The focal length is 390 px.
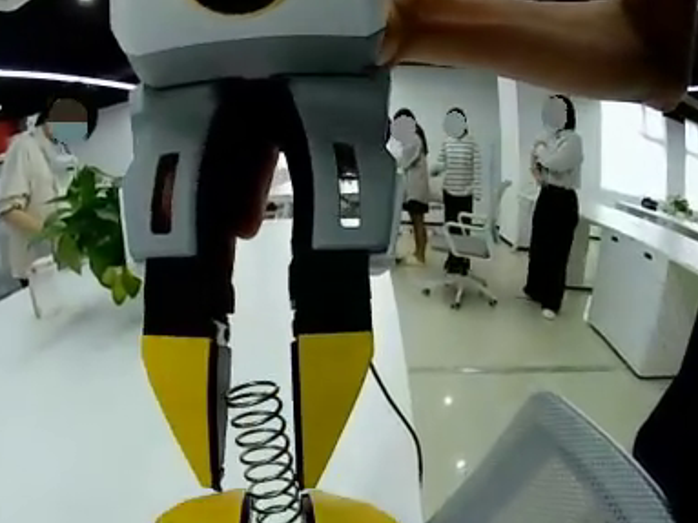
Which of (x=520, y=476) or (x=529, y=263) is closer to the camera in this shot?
(x=520, y=476)

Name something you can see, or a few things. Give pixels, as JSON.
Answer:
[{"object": "spring", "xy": [261, 449]}]

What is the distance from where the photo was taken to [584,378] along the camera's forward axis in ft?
6.31

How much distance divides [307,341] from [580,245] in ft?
12.86

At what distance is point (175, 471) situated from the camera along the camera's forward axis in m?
0.34

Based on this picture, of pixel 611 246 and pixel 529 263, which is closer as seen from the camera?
pixel 611 246

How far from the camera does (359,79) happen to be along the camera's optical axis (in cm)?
11.6

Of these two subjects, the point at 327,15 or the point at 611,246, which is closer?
the point at 327,15

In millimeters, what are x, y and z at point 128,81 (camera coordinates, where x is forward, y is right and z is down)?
(4719, -3161, -2903)

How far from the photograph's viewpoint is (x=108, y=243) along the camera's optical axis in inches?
24.18

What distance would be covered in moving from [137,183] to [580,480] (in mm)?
292

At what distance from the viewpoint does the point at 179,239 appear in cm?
10.0

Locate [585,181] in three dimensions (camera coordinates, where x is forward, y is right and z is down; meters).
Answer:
(4.056, 2.951, -1.074)

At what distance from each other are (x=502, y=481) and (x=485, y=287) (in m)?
3.10

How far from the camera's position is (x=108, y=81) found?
4372mm

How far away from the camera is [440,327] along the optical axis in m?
2.60

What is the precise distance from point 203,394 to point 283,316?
665 mm

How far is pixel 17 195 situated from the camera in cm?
99.8
